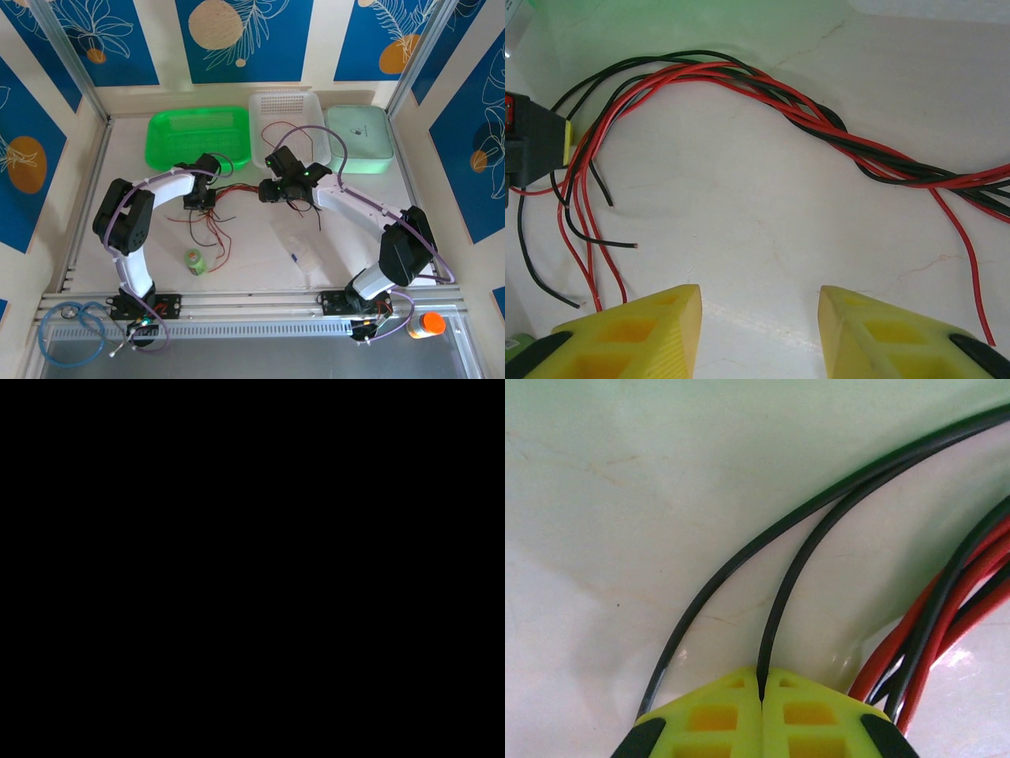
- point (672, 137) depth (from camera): 24.2 cm
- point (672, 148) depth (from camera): 24.3 cm
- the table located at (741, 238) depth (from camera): 22.8 cm
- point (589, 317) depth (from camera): 7.1 cm
